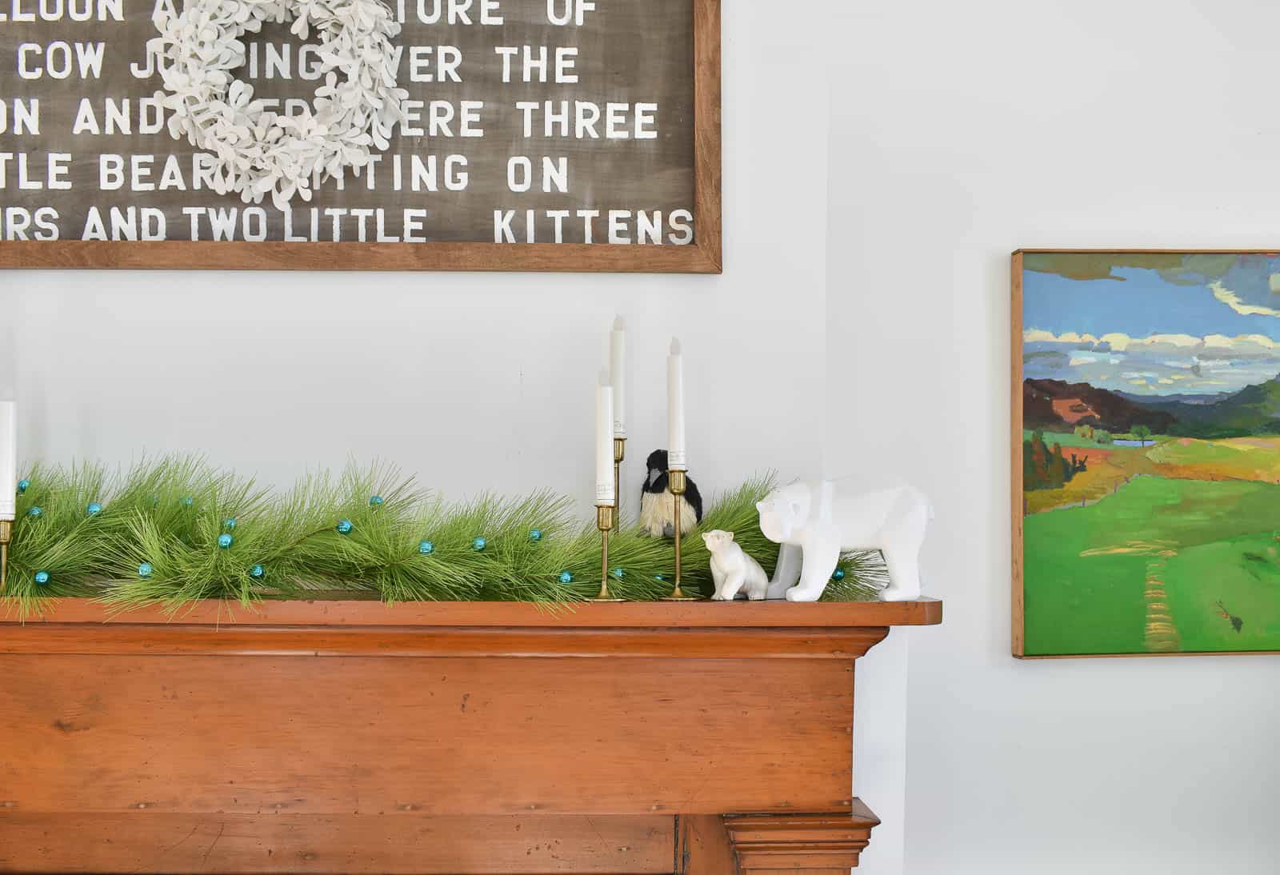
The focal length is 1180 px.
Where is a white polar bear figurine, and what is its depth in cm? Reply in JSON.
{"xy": [842, 533], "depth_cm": 177.6}
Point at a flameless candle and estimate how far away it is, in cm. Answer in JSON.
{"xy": [605, 441], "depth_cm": 171.7}
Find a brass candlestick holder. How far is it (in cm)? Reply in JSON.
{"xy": [678, 512], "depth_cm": 176.8}
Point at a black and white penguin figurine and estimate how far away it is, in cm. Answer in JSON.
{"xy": [663, 501], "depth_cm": 188.6}
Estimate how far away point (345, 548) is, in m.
1.754
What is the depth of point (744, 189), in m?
2.025
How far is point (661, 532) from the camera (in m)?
1.882
